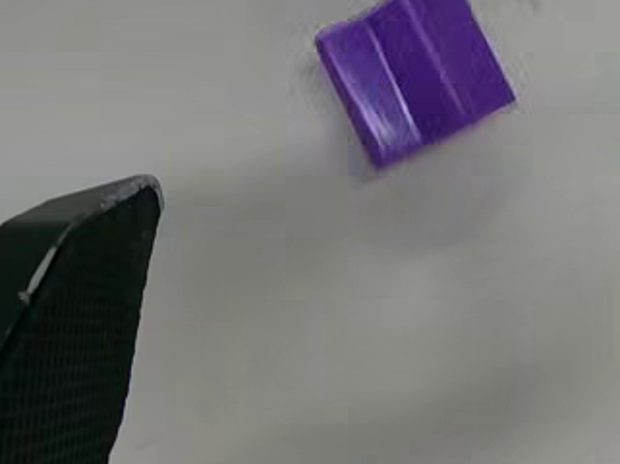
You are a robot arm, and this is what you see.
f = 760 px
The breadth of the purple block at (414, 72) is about 3 cm.
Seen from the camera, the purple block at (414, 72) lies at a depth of 14 cm.
